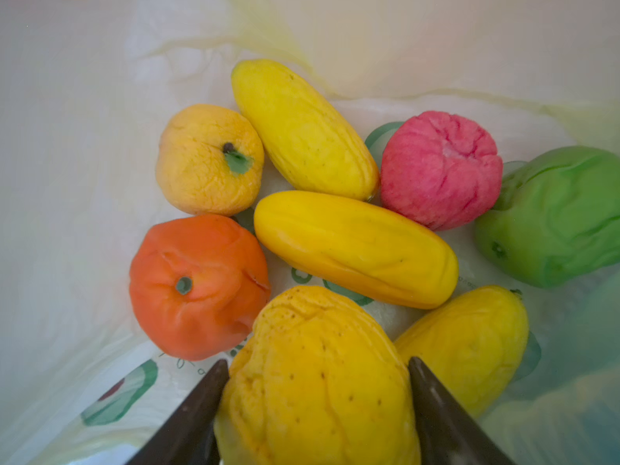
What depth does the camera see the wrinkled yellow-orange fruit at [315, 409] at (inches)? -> Depth: 2.7in.
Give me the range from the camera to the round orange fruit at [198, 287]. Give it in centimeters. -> Close to 12.5cm.
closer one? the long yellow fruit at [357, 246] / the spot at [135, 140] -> The closer one is the long yellow fruit at [357, 246].
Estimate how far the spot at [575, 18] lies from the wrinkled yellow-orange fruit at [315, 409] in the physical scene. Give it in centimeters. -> Roughly 36.4cm in a straight line.
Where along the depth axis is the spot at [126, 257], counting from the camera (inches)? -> Somewhere near 7.7in.
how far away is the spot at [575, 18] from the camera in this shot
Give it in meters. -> 0.225m or so.
